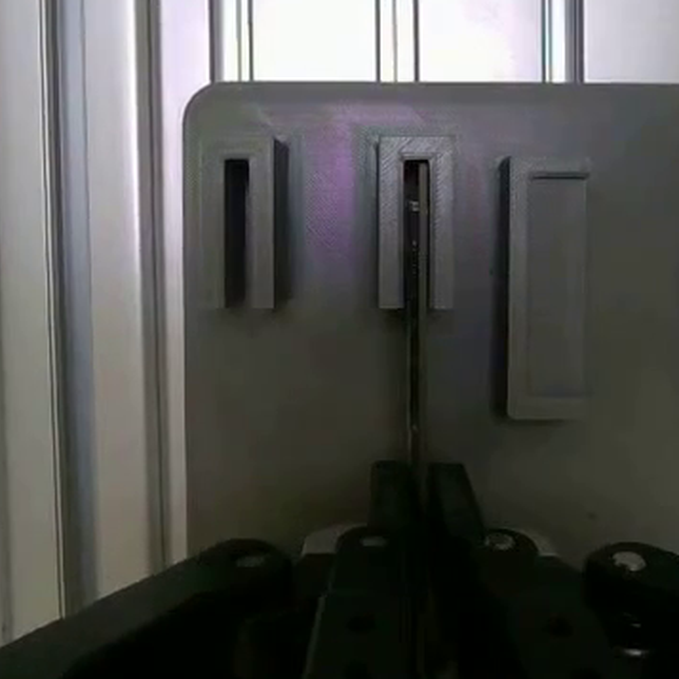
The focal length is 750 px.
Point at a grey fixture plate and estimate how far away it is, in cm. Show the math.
Pixel: (293, 385)
Opposite edges: (577, 554), (581, 86)
Span in the image = √((581 − 577)² + (554 − 86)²) = 468 px
Actual span ≈ 10.9 cm
Depth = focal length × actual span / span in the image = 750 × 10.9 / 468 = 17.5 cm
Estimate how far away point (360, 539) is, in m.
0.11
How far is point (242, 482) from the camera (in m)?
0.17
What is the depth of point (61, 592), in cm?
18.1
